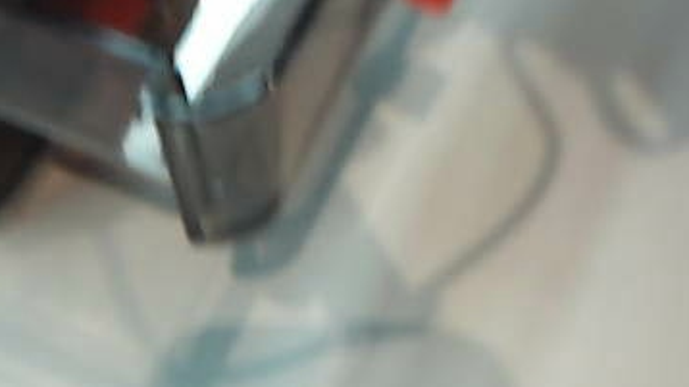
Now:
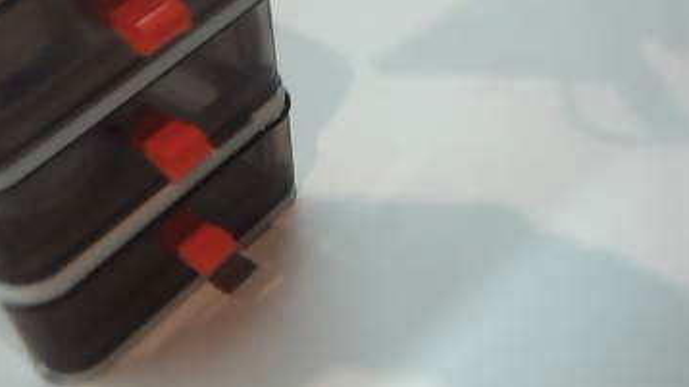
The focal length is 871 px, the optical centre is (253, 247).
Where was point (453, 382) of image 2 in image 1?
[446, 137]
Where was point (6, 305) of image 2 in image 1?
out of view
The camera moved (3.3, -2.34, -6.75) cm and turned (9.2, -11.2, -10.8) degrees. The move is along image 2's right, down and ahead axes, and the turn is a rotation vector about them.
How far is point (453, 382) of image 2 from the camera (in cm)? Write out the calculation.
Match in image 1: (446, 137)
Lens distortion: small
Without the rotation = (446, 137) rotated by (-9.2, 11.2, 10.8) degrees = (639, 332)
Disparity in x = 639 - 453 = 186 px
Pixels from centre = 639 - 253 = 386 px
Depth = (focal length × move right - pixels from centre × move ahead) / disparity = (871 × 3.3 - 386 × (-6.75)) / 186 = (2874.3 - (-2605.5)) / 186 = 5479.8 / 186 = 29.5 cm
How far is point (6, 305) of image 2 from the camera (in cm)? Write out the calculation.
Match in image 1: out of view, so can't triangulate
Depth ≈ 27.9 cm
